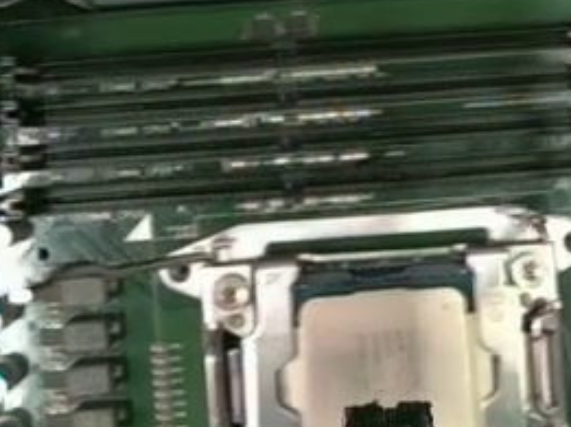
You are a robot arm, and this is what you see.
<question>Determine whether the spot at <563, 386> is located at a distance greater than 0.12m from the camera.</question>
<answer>Yep</answer>
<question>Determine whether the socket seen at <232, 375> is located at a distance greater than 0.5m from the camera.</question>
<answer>Nope</answer>
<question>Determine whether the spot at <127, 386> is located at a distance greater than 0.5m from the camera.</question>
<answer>Nope</answer>
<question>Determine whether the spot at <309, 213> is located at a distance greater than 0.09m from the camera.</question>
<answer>Yep</answer>
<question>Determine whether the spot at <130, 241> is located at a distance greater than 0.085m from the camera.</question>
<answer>Yep</answer>
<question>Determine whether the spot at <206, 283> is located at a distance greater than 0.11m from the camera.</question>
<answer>Yep</answer>
